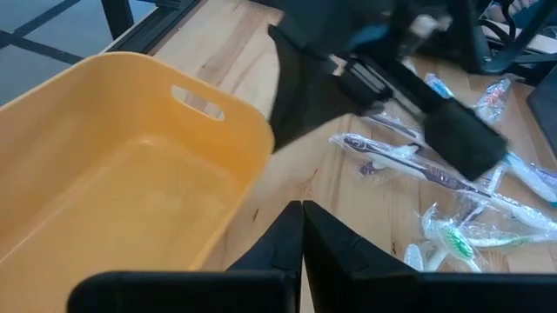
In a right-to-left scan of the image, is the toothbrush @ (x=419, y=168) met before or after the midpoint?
Before.
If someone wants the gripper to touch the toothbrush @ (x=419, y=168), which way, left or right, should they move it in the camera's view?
Right.
